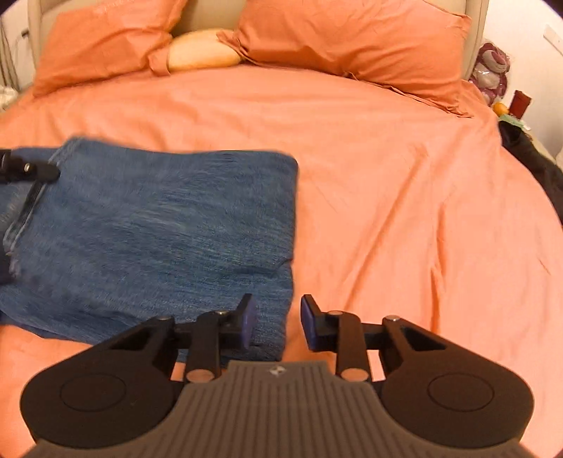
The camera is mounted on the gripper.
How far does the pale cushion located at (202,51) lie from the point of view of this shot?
about 513 mm
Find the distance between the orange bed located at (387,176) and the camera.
about 321 mm
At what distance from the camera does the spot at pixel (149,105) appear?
about 403 mm
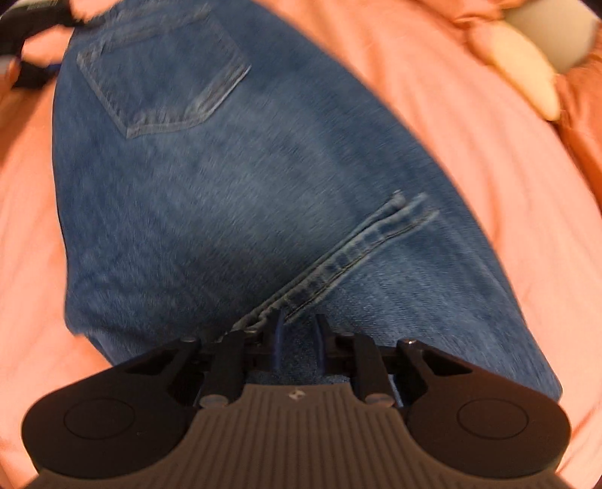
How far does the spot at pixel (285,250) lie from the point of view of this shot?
about 157 mm
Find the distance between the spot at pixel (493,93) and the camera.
about 276 mm
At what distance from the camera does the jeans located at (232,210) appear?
about 159 mm
